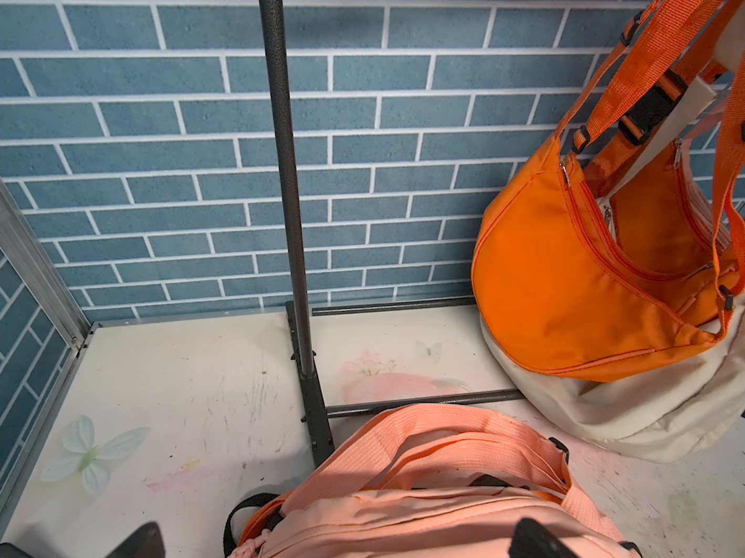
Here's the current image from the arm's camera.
Prompt: If this photo were flipped top-to-bottom, on which side of centre would the strap located at (259, 500) be: right or left?
Options: left | right
Response: left

Prompt: Say the strap located at (259, 500) is blown rightward. Does it drift toward the middle or the edge of the image?
Options: the edge | the middle
Response: the middle

Prompt: To put the orange bag located at (595, 303) at the image centre by sliding the object itself, should it move right or left?
Options: left | right
Response: left

Prompt: In a list sorted by increasing x-coordinate, would an object exactly at the image centre come before or after the orange bag located at (595, 303)?
Options: before | after
Response: before

